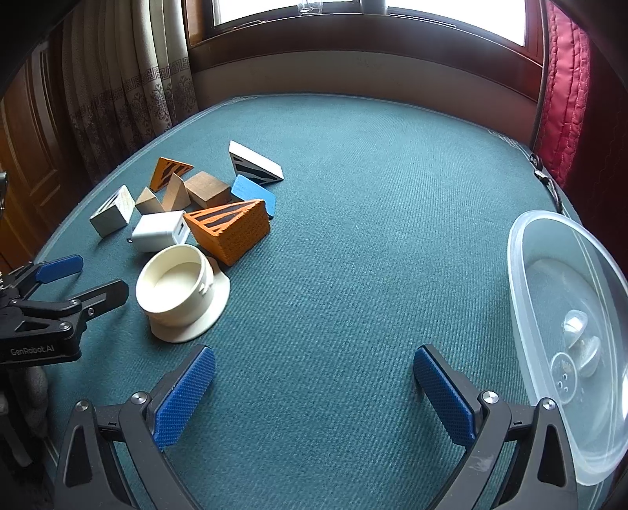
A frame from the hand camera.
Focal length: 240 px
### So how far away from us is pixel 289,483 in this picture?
8.0 cm.

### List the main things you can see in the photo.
wooden and painted blocks, cream cup-like object, clear plastic tub, robot grippers, curtains, window

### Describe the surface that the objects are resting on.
They are on a flat surface covered with ribbed teal fabric.

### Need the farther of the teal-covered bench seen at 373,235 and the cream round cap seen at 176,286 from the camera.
The teal-covered bench.

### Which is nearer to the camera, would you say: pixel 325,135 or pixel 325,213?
Pixel 325,213.

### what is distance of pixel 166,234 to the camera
15.2 cm.

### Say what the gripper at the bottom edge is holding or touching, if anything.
The gripper is open and isn't holding anything.

